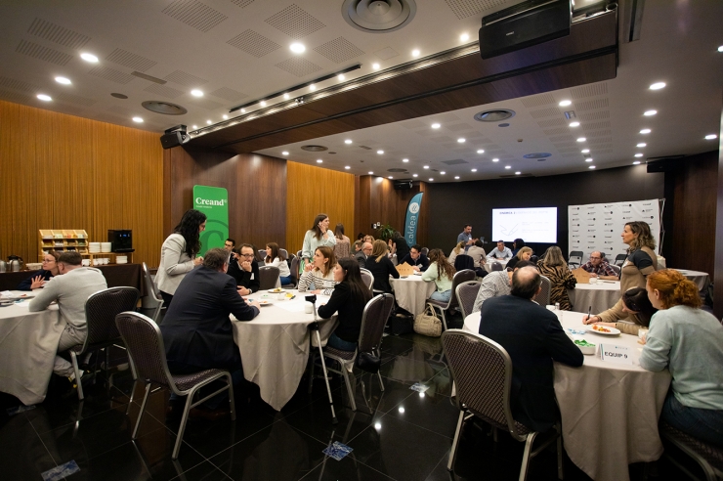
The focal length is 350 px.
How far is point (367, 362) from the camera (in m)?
2.924
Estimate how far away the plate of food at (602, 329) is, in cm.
251.8
